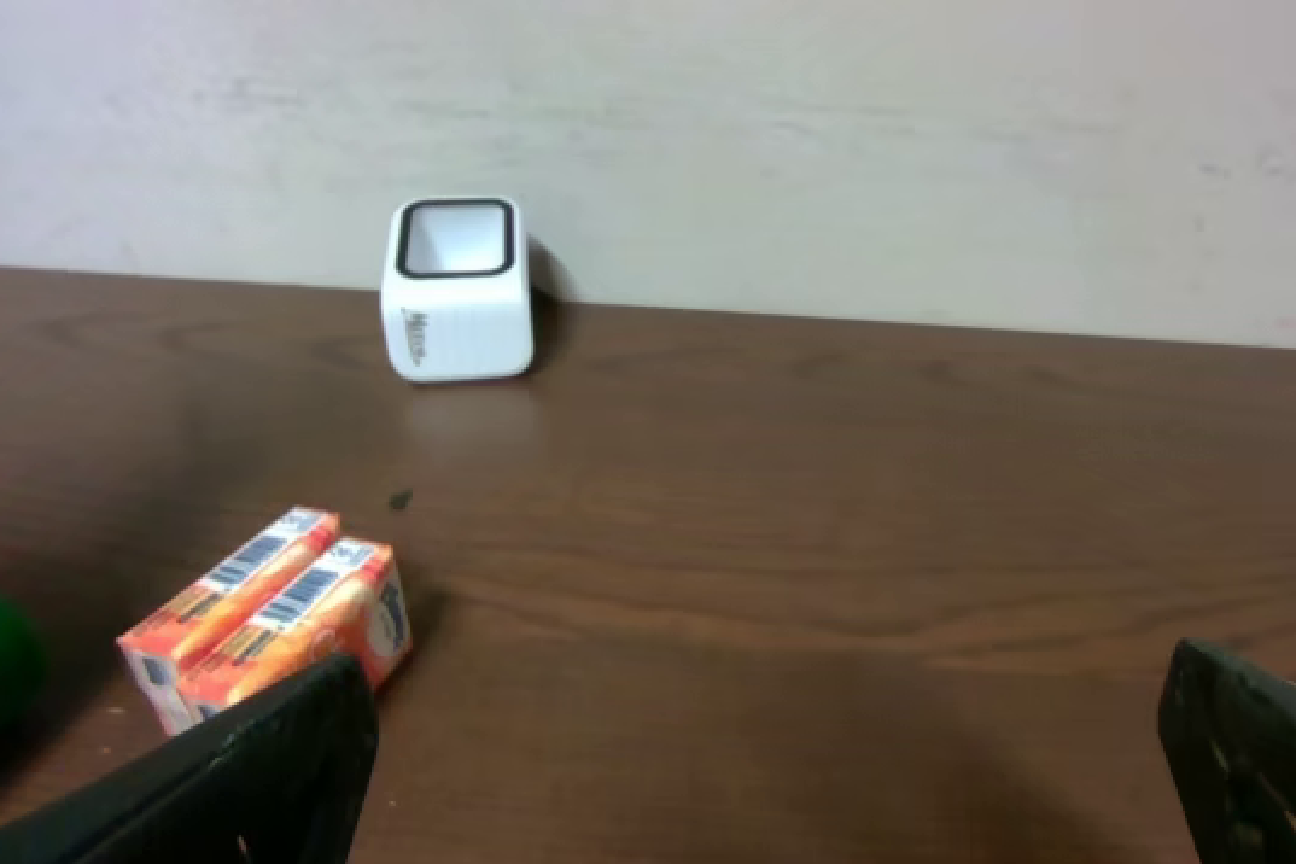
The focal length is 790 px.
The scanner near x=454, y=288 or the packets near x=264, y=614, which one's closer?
That's the packets.
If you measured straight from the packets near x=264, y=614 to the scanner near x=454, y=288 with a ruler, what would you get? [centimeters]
They're about 26.7cm apart.
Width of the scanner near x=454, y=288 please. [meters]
The scanner near x=454, y=288: about 0.088m.
